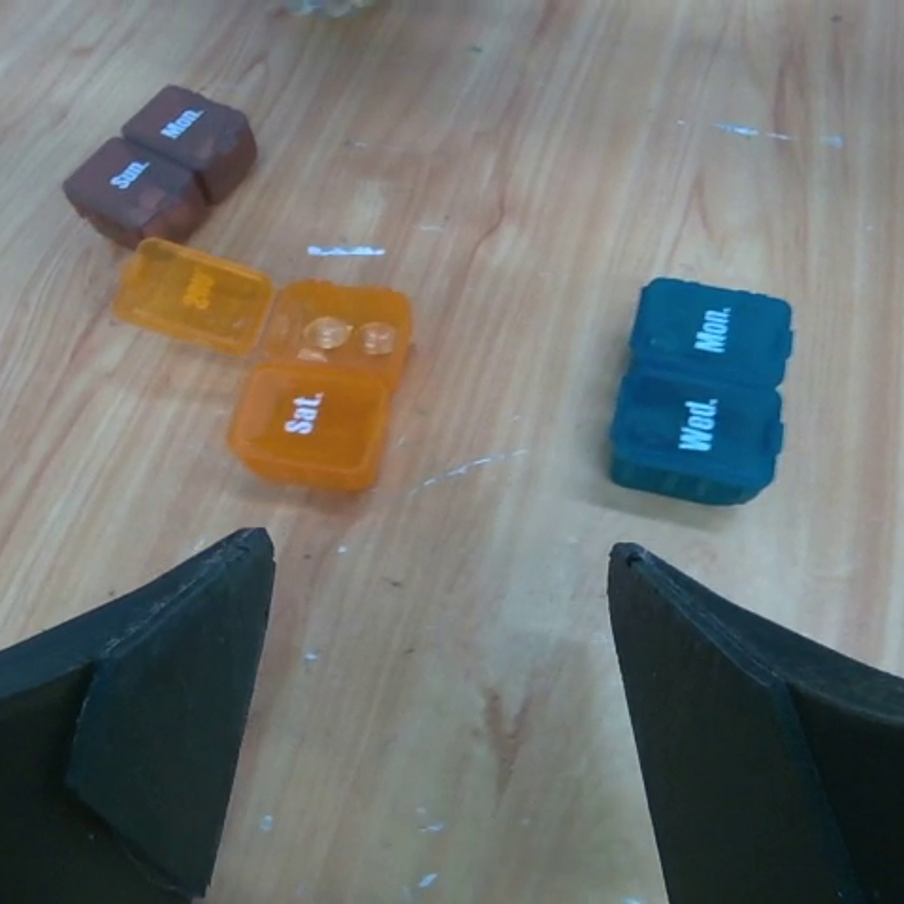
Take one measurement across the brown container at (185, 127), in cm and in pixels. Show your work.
Real span ≈ 4.0 cm
Edge pixels: (151, 99), (246, 174)
Span in the image = √((246 − 151)² + (174 − 99)²) = 121 px
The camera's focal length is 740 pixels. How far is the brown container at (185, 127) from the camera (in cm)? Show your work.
Depth = focal length × real span ÷ span in the image = 740 × 4.0 ÷ 121 = 24.5 cm
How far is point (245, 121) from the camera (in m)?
0.245
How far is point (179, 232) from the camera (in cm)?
24.6
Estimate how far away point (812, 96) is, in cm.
25.8
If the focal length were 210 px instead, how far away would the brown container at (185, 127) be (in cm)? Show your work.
Depth = focal length × real span ÷ span in the image = 210 × 4.0 ÷ 121 = 6.9 cm
